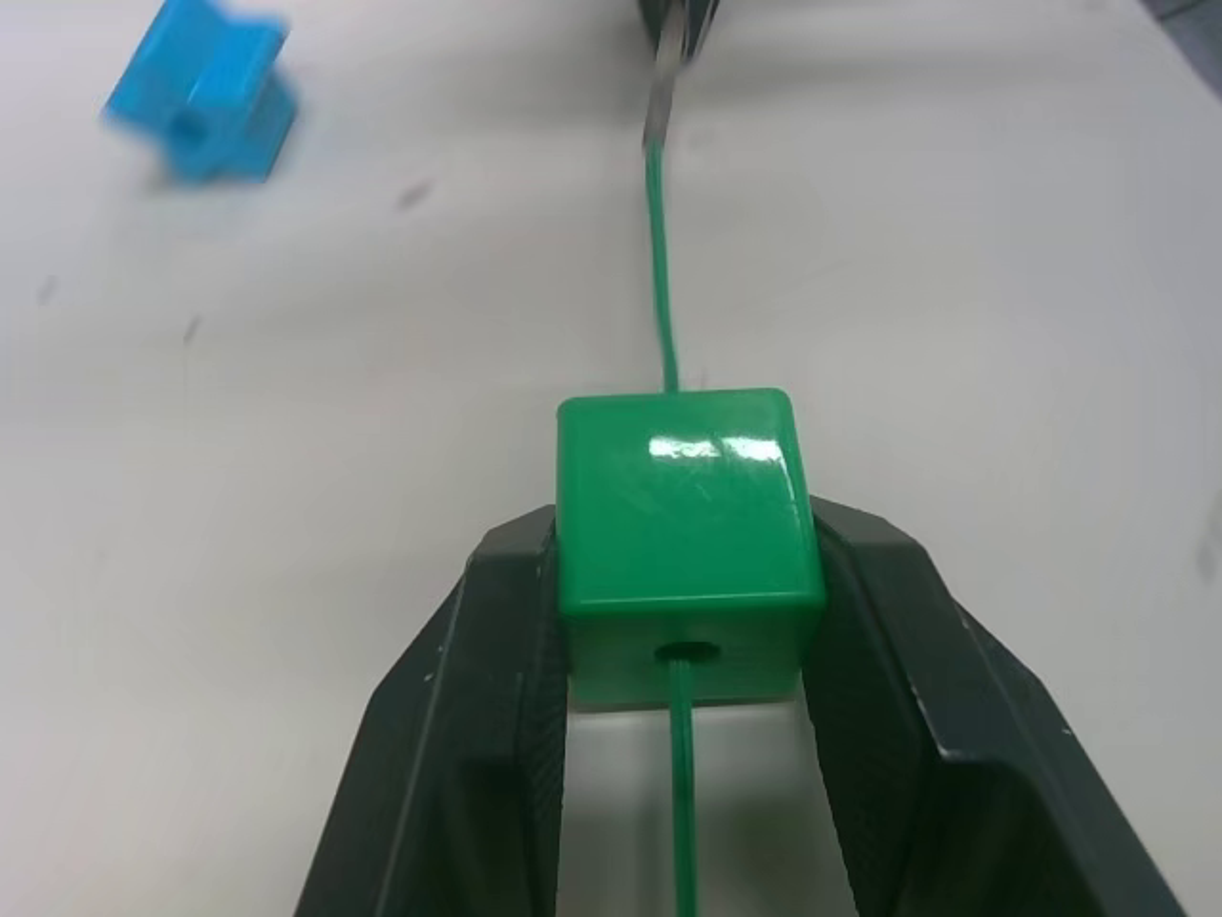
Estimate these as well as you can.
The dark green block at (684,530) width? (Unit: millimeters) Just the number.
27

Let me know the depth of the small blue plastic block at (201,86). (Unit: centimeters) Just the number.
15

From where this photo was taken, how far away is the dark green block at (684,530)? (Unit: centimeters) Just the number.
8

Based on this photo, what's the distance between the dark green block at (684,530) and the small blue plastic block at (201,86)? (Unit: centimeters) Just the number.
14

